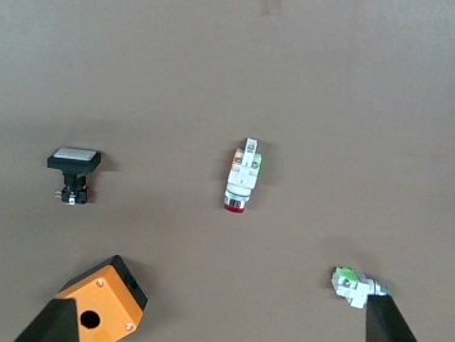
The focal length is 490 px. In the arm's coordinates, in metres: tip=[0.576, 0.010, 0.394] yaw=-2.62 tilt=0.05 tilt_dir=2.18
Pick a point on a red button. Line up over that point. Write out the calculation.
Red button: at (245, 177)
Where the gripper would land: (245, 128)
Offset right in the image ≈ -0.001 m
Offset up in the image ≈ -0.049 m
Image right, in the arm's axes = (cos(yaw), sin(yaw)) = (cos(-2.62), sin(-2.62)) = (-0.867, -0.498)
Image up, in the arm's axes = (-sin(yaw), cos(yaw)) = (0.498, -0.867)
Move = offset right × image right + offset up × image up = -0.001 × (-0.867, -0.498) + (-0.049) × (0.498, -0.867) = (-0.024, 0.043) m
Target = tip + move = (0.576, 0.010) + (-0.024, 0.043) = (0.552, 0.053) m
Length of the move = √((-0.024)² + 0.043²) = 0.049 m
Lined up before moving (within 0.02 m)? 0.049 ≥ 0.02, so no
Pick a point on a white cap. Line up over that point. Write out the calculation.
White cap: at (74, 171)
Where the gripper would land: (245, 128)
Offset right in the image ≈ -0.188 m
Offset up in the image ≈ -0.038 m
Image right, in the arm's axes = (cos(yaw), sin(yaw)) = (cos(-2.62), sin(-2.62)) = (-0.867, -0.498)
Image up, in the arm's axes = (-sin(yaw), cos(yaw)) = (0.498, -0.867)
Move = offset right × image right + offset up × image up = -0.188 × (-0.867, -0.498) + (-0.038) × (0.498, -0.867) = (0.144, 0.127) m
Target = tip + move = (0.576, 0.010) + (0.144, 0.127) = (0.720, 0.137) m
Length of the move = √(0.144² + 0.127²) = 0.192 m
Lined up before moving (within 0.02 m)? 0.192 ≥ 0.02, so no
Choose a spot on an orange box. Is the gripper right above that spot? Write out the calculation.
Orange box: at (105, 307)
Where the gripper would land: (245, 128)
Offset right in the image ≈ -0.154 m
Offset up in the image ≈ -0.181 m
Image right, in the arm's axes = (cos(yaw), sin(yaw)) = (cos(-2.62), sin(-2.62)) = (-0.867, -0.498)
Image up, in the arm's axes = (-sin(yaw), cos(yaw)) = (0.498, -0.867)
Move = offset right × image right + offset up × image up = -0.154 × (-0.867, -0.498) + (-0.181) × (0.498, -0.867) = (0.043, 0.234) m
Target = tip + move = (0.576, 0.010) + (0.043, 0.234) = (0.619, 0.244) m
Length of the move = √(0.043² + 0.234²) = 0.238 m
Lined up (within 0.02 m)? 0.238 ≥ 0.02, so no
